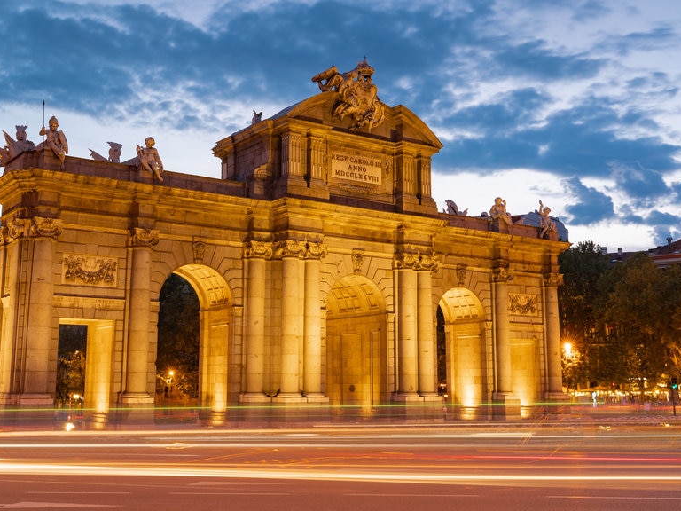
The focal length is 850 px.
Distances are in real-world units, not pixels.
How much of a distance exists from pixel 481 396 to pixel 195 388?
97.6 ft

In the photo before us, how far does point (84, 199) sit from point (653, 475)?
27.3 metres

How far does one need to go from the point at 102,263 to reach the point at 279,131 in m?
10.9

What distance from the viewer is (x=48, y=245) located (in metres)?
35.3

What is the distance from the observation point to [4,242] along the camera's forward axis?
36.8 meters

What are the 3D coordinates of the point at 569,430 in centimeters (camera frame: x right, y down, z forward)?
(946, 723, 3543)

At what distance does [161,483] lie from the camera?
49.6ft

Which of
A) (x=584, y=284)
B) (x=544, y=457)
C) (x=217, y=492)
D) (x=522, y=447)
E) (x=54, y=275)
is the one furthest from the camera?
(x=584, y=284)

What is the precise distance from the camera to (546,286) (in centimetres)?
5254

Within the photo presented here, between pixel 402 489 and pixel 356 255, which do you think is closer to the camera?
pixel 402 489

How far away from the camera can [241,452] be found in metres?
23.2

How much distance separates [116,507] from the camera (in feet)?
39.7

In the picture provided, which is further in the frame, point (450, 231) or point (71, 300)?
point (450, 231)

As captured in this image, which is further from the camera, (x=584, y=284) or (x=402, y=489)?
(x=584, y=284)

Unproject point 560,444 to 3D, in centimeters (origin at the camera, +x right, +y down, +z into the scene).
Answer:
(680, 584, 2648)

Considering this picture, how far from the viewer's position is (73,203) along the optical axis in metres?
36.5

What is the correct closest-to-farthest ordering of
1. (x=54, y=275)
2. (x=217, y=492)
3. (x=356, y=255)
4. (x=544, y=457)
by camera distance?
(x=217, y=492)
(x=544, y=457)
(x=54, y=275)
(x=356, y=255)

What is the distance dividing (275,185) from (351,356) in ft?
35.3

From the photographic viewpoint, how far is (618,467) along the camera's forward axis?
1838cm

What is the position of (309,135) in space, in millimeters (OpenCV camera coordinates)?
(-1548, -5904, 41882)

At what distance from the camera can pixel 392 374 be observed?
43318mm

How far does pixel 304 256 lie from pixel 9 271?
13.3 metres

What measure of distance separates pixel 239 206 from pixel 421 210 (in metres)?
10.3
